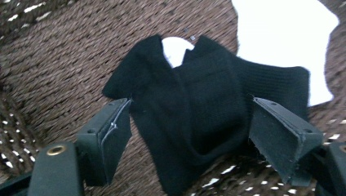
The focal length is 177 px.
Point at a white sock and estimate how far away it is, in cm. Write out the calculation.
Pixel: (285, 37)
Endpoints: (238, 52), (326, 52)
Span in pixels = 326 − 238 = 88 px
Actual span ≈ 8.5 cm
Distance = focal length × actual span / span in pixels = 177 × 8.5 / 88 = 17.1 cm
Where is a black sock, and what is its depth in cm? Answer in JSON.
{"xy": [204, 110], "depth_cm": 15.6}
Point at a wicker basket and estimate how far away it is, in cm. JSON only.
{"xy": [57, 52], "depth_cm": 18.1}
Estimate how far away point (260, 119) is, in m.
0.090
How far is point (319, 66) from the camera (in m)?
0.176
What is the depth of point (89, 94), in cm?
18.1
